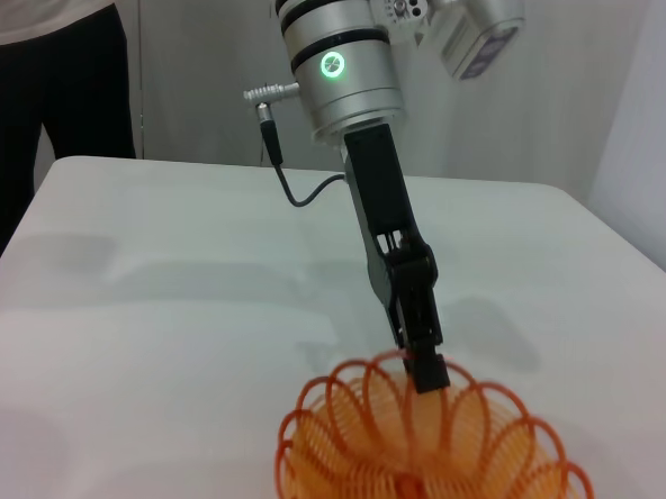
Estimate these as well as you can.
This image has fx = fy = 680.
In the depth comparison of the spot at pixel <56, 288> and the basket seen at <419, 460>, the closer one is the basket seen at <419, 460>.
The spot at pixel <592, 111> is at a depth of 87.6 cm.
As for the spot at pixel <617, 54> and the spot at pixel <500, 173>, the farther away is the spot at pixel <500, 173>.
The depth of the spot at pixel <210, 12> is 142.4 cm.
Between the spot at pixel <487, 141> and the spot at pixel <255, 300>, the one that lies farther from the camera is the spot at pixel <487, 141>.
